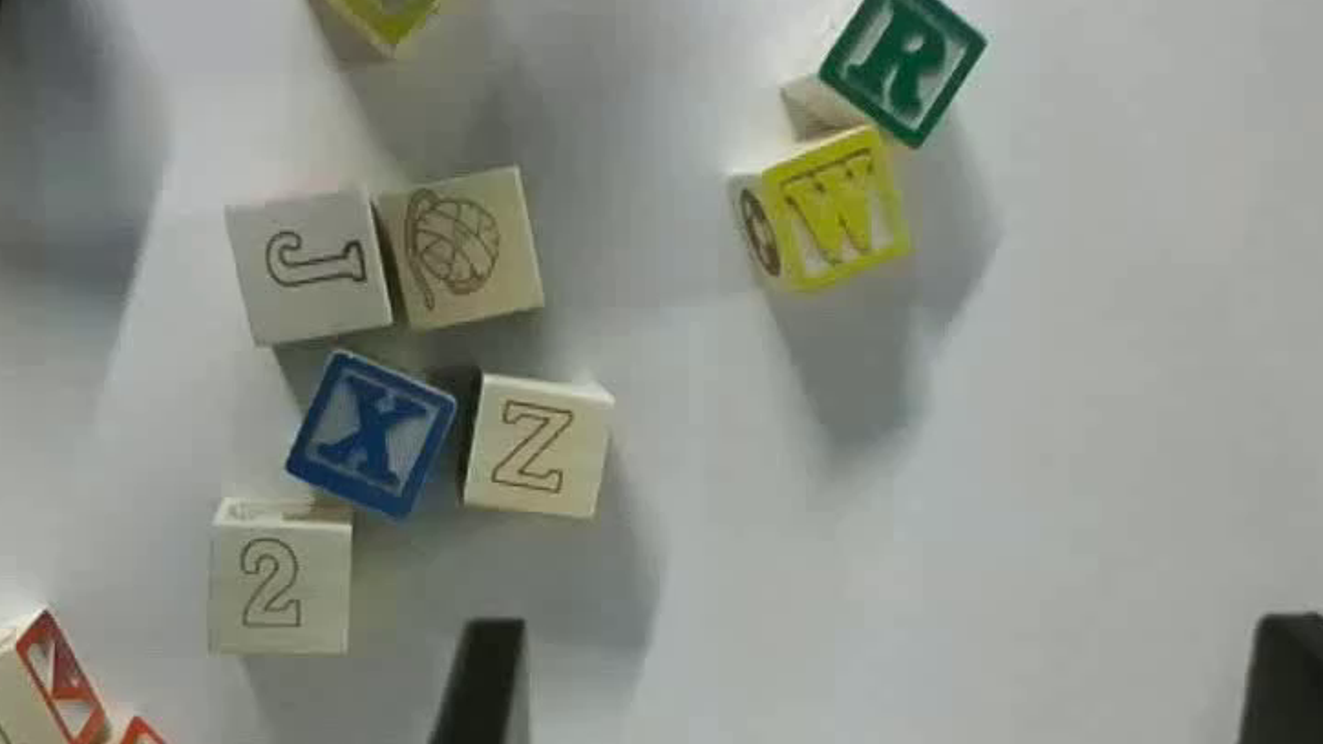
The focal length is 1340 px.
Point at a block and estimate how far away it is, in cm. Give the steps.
Location: (545, 421)
Edges: (469, 439), (606, 455)
Apparent size = sqrt((606 - 469)^2 + (455 - 439)^2) = 138 px
Actual size: about 3.1 cm
Distance = focal length * actual size / apparent size = 1340 * 3.1 / 138 = 30.1 cm
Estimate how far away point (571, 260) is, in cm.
32.1
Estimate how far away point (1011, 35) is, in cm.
32.9
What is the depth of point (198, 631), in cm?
32.4
